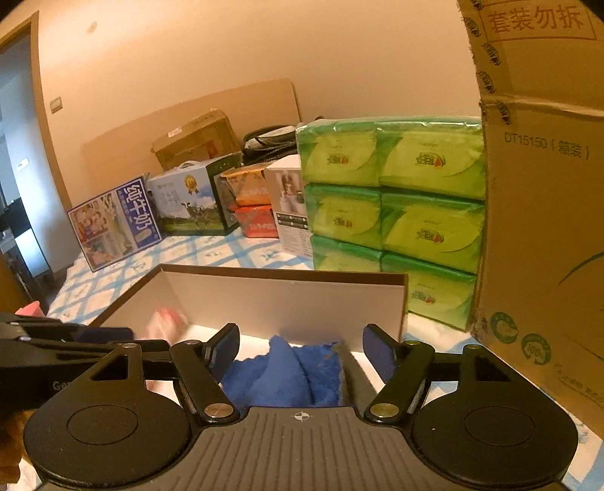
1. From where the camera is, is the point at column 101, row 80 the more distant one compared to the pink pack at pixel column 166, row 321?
yes
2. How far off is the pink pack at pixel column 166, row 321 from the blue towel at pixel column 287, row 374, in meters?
~0.230 m
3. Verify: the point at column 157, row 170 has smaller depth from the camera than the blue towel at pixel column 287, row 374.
no
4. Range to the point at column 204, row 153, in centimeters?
~122.0 cm
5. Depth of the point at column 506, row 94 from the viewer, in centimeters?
~14.9 cm
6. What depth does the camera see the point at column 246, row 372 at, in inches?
~12.8 in
